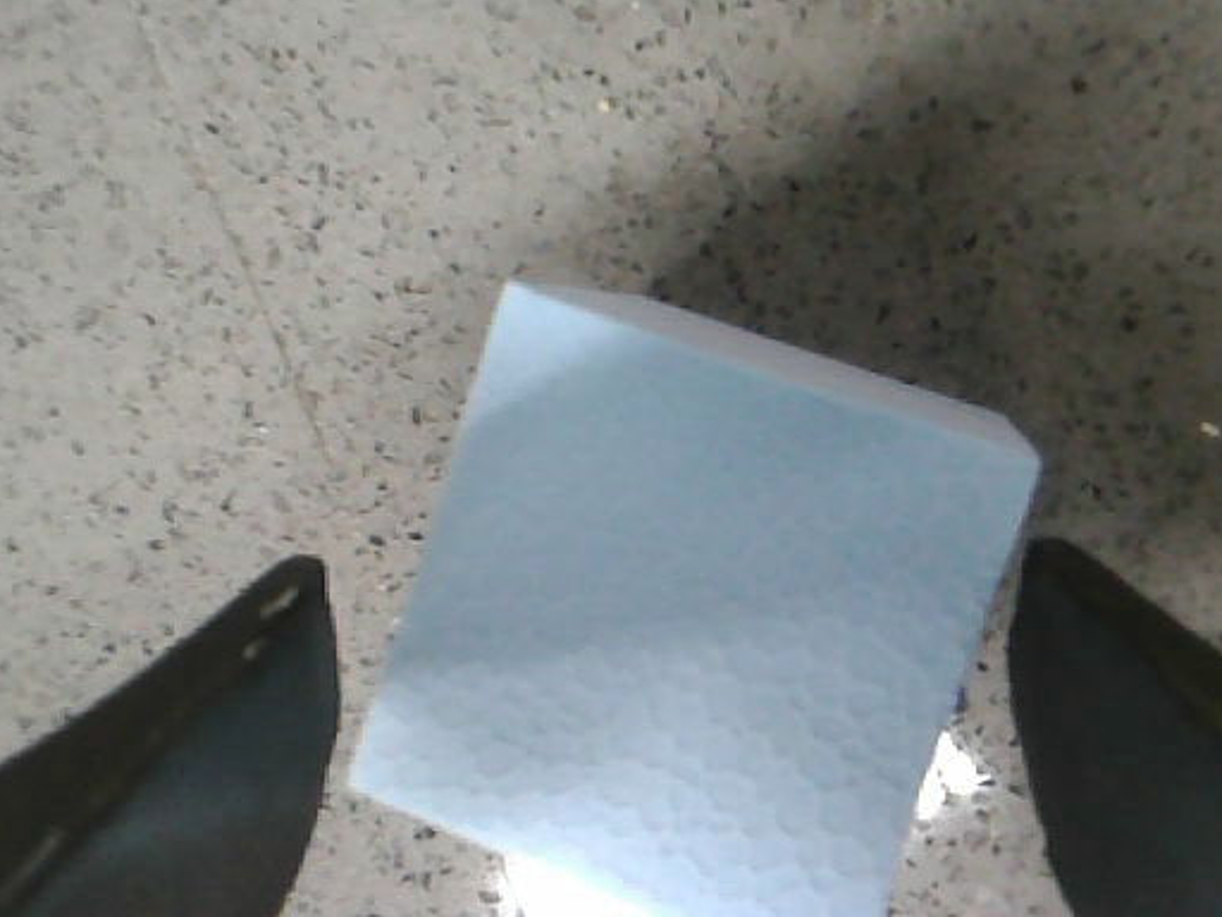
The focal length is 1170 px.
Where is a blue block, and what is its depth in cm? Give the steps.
Pixel: (719, 545)
Endpoints: (431, 537), (950, 707)
Size in the image = √((950 - 431)² + (707 - 537)²) = 546 px
Actual size ≈ 5.8 cm
Depth = focal length · actual size / size in the image = 1170 · 5.8 / 546 = 12.4 cm
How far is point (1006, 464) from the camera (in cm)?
11.7
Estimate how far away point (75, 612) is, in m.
0.210
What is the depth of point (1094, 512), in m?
0.173
